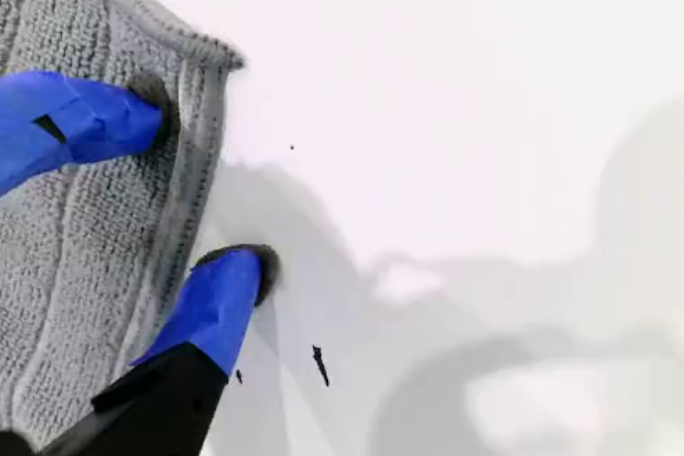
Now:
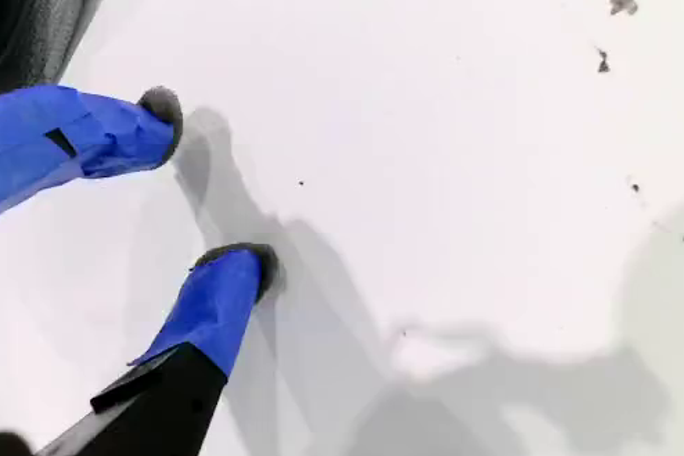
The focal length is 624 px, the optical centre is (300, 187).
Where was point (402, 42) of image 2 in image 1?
out of view
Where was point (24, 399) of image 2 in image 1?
out of view
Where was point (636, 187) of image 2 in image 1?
out of view
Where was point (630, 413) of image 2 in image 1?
out of view
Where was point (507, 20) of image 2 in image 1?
out of view
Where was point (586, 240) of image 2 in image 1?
out of view
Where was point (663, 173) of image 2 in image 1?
out of view
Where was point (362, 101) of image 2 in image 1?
out of view
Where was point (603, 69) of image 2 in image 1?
out of view
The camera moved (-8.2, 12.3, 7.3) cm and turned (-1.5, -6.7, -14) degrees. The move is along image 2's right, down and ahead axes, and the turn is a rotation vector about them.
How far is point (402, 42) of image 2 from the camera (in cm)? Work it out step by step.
Same point in image 1: out of view, so can't triangulate
Estimated depth ~ 10.5 cm
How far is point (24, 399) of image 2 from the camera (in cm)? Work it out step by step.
Same point in image 1: out of view, so can't triangulate
Estimated depth ~ 18.4 cm
